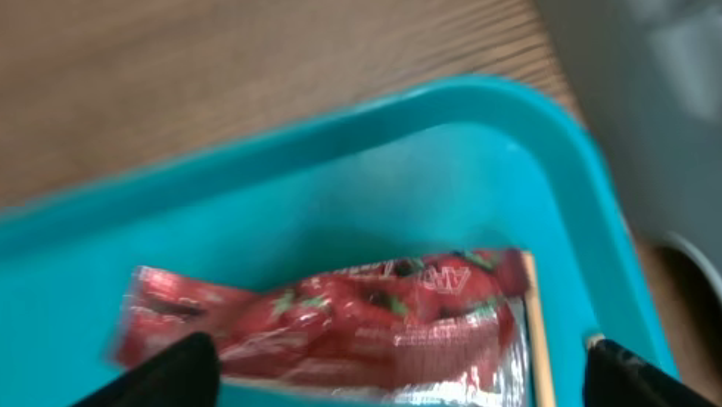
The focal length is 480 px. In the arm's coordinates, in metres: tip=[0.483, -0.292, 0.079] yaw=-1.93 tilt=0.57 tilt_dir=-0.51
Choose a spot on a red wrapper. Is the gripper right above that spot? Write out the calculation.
Red wrapper: at (397, 331)
Spot straight below the gripper: (384, 317)
Gap right in the image ≈ 0.004 m
Gap up in the image ≈ -0.004 m
Image right, in the arm's axes = (cos(yaw), sin(yaw)) = (cos(-1.93), sin(-1.93)) = (-0.352, -0.936)
Image up, in the arm's axes = (-sin(yaw), cos(yaw)) = (0.936, -0.352)
Move = gap right × image right + gap up × image up = 0.004 × (-0.352, -0.936) + (-0.004) × (0.936, -0.352) = (-0.005, -0.002) m
Target = tip + move = (0.483, -0.292) + (-0.005, -0.002) = (0.478, -0.294) m
Distance to move = √((-0.005)² + (-0.002)²) = 0.005 m
Lined up (within 0.02 m)? 0.005 < 0.02, so yes
